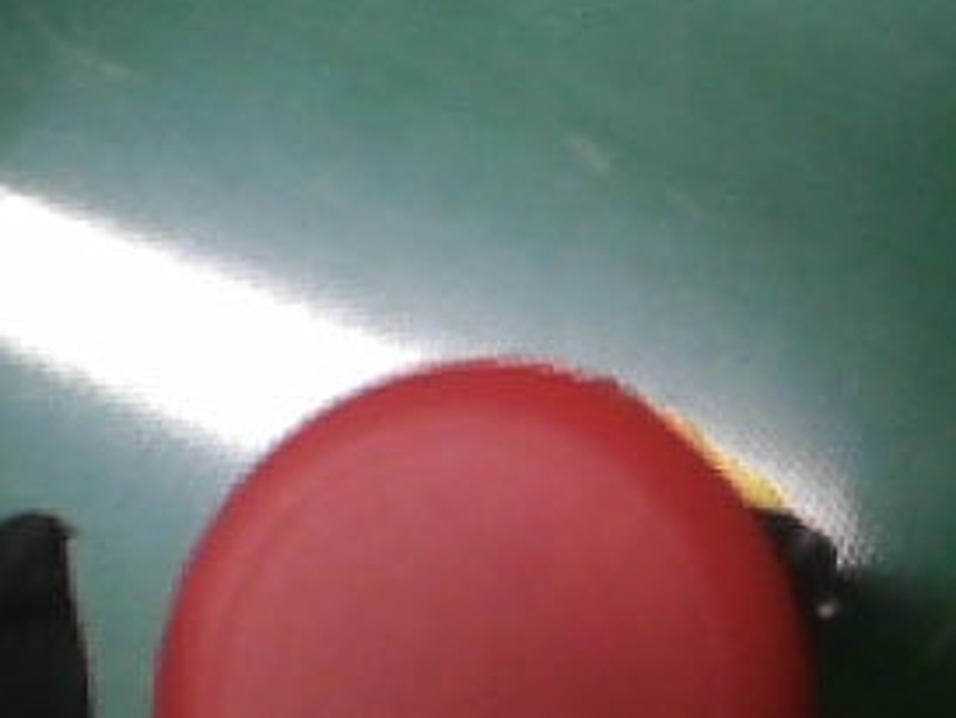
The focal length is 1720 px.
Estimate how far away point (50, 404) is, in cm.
18.4
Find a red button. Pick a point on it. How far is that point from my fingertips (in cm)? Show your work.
Where the fingertips would meet: at (586, 632), depth ≈ 11.7 cm
Red button: at (488, 663), depth ≈ 9.5 cm
Ahead = object depth − fingertip depth = 9.5 − 11.7 = -2.2 cm
Right of the fingertips ≈ -0.6 cm
Down from the fingertips ≈ -0.4 cm
Distance = √(ahead² + right² + down²) = √((-2.2)² + (-0.6)² + (-0.4)²) = 2.3 cm
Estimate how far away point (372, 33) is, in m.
0.191
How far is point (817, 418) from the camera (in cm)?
17.3
